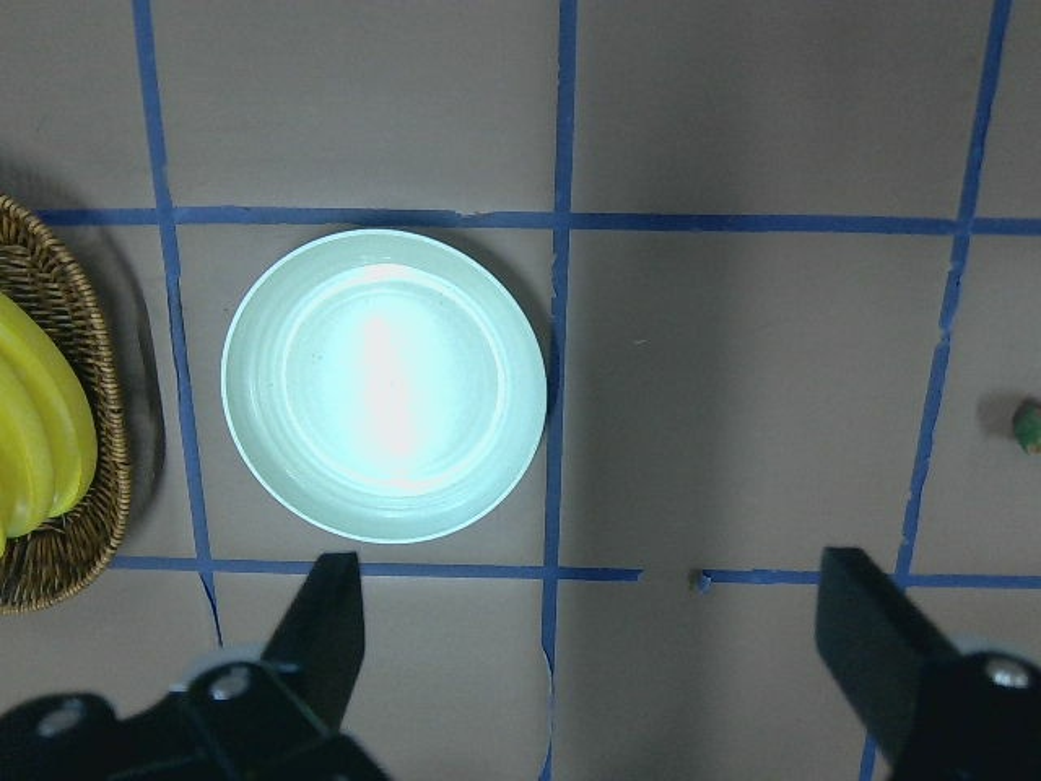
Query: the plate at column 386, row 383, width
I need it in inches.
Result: 7.7 in
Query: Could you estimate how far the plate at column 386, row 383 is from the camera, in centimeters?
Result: 47.6 cm
